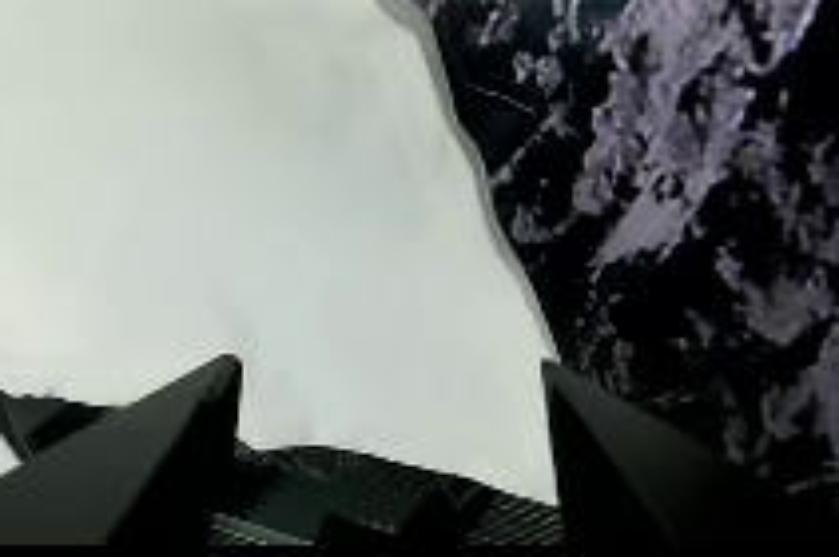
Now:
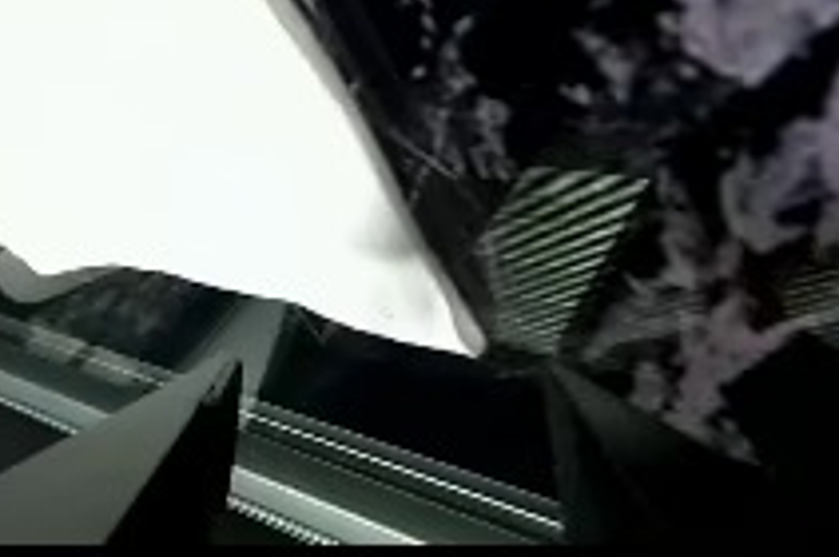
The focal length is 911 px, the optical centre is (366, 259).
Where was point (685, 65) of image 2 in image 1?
[742, 332]
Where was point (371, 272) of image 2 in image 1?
[516, 449]
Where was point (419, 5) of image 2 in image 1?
[586, 284]
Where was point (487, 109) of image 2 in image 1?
[618, 346]
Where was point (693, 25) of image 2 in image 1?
[748, 311]
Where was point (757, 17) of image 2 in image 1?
[782, 311]
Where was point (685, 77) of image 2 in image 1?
[742, 338]
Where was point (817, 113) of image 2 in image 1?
[815, 364]
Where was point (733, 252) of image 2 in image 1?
[768, 444]
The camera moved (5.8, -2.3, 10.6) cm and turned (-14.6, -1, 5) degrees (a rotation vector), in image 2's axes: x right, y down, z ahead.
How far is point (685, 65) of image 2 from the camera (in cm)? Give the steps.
In image 1: (742, 332)
Lens distortion: small
With the camera's turn undone = (742, 332) rotated by (14.6, 1, -5) degrees = (762, 63)
Parallax in x = 762 - 685 = 77 px
Pixels from centre = 762 - 366 = 396 px
Depth = (focal length * move right - pixels from centre * move ahead) / parallax = (911 * 5.8 - 396 * 10.6) / 77 = (5283.8 - 4197.6) / 77 = 1086.2 / 77 = 14.1 cm
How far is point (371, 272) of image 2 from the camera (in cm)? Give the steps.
In image 1: (516, 449)
Lens distortion: small
With the camera's turn undone = (516, 449) rotated by (14.6, 1, -5) degrees = (535, 200)
Parallax in x = 535 - 371 = 164 px
Pixels from centre = 535 - 366 = 169 px
Depth = (focal length * move right - pixels from centre * move ahead) / parallax = (911 * 5.8 - 169 * 10.6) / 164 = (5283.8 - 1791.4) / 164 = 3492.4 / 164 = 21.3 cm
